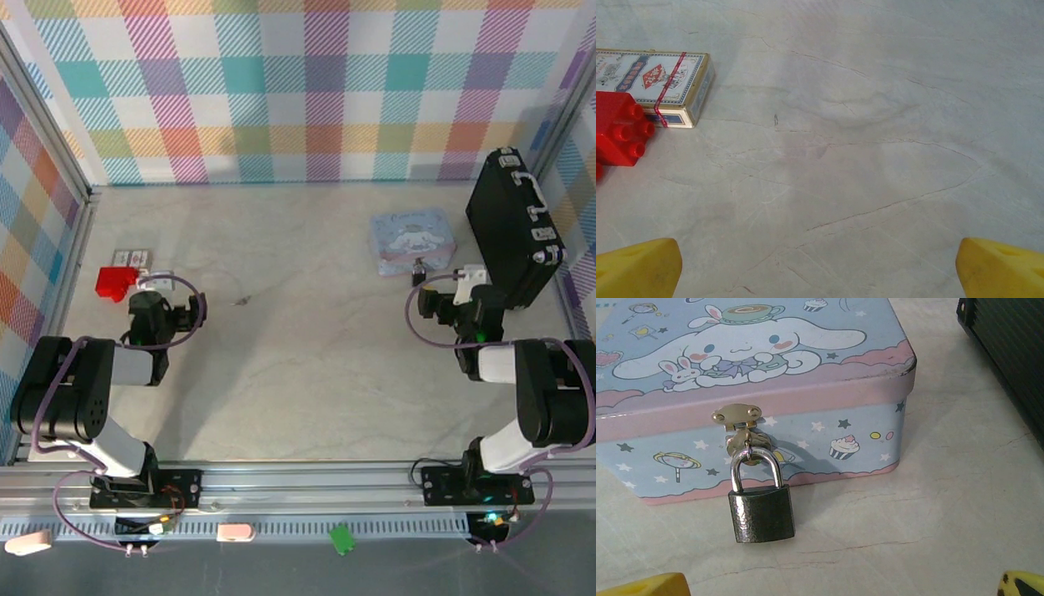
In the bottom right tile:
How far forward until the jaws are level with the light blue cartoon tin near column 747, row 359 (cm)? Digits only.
9.5
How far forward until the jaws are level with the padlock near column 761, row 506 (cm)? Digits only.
6.8
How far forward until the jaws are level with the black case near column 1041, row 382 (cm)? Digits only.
11.5
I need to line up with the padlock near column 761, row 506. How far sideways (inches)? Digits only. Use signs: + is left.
1.6
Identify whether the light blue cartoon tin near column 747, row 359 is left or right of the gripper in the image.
left
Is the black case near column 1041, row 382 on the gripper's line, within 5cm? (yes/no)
No
